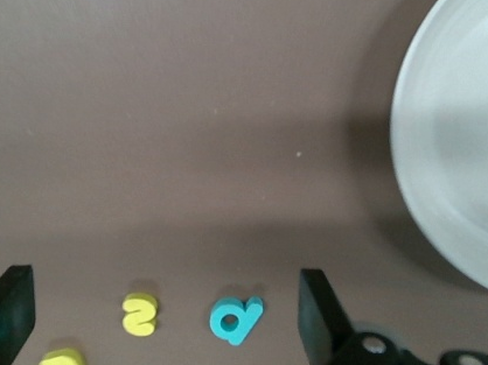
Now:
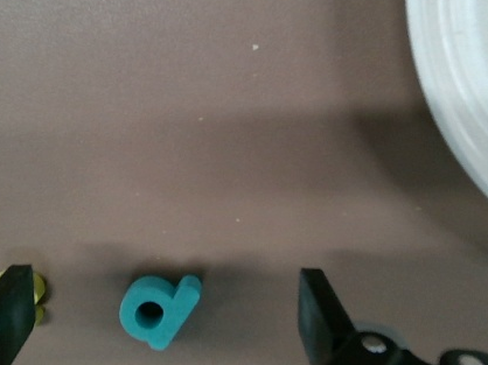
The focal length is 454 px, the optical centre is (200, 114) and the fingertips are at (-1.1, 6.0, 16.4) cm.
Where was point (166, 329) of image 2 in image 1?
[241, 332]
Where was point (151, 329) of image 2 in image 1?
[231, 332]
